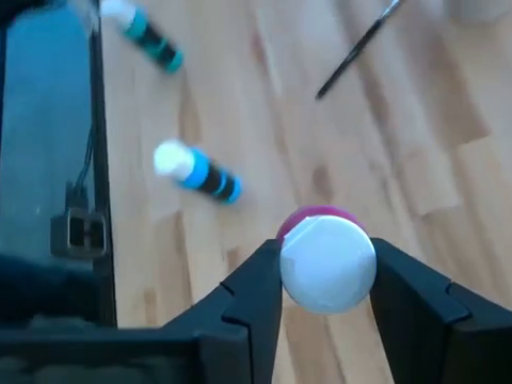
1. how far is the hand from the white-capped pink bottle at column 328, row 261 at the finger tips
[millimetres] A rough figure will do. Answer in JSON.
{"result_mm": 15}
